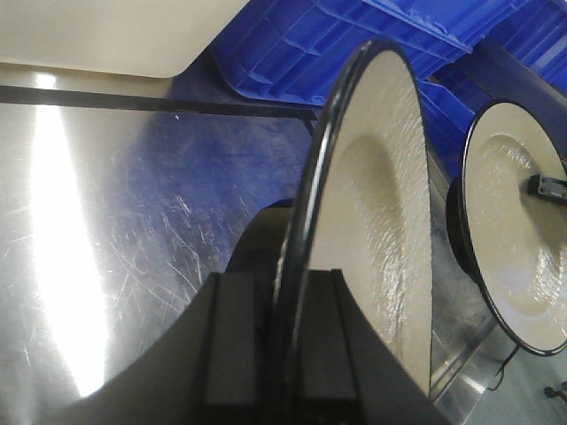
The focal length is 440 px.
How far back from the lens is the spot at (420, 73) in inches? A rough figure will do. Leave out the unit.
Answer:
28
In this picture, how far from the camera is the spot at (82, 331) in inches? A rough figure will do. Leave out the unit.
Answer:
11
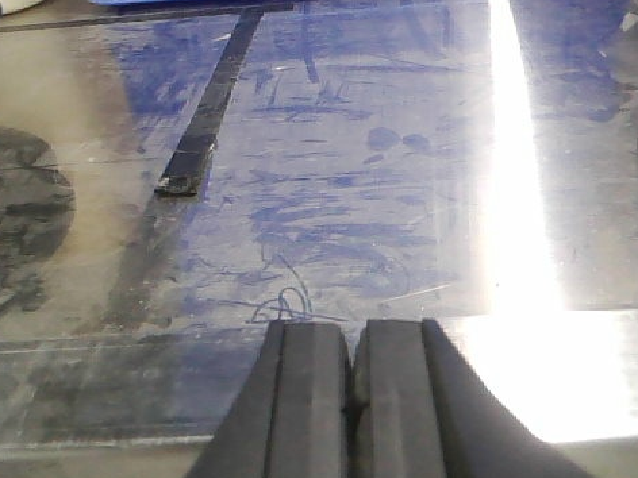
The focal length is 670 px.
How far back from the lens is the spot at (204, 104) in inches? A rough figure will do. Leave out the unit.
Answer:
14
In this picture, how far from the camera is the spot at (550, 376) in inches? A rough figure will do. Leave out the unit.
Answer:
6
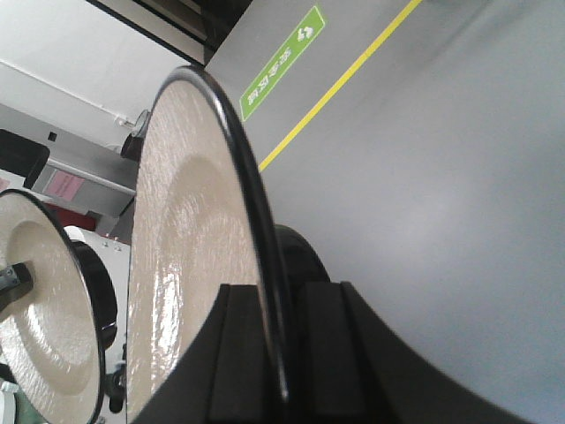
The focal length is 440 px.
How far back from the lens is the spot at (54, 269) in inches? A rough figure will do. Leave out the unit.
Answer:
17
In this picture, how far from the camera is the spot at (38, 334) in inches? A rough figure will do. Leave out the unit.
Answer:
18
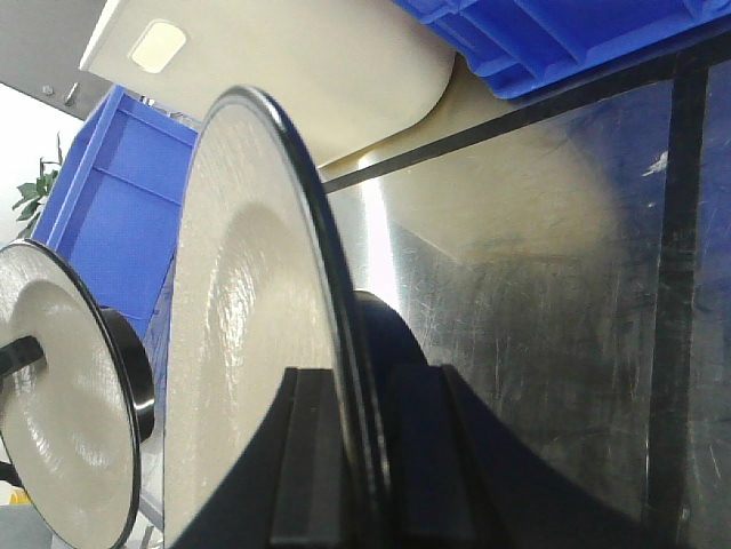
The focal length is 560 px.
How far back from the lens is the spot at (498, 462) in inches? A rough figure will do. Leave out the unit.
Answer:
3
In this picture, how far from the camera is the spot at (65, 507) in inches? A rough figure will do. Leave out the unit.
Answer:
16
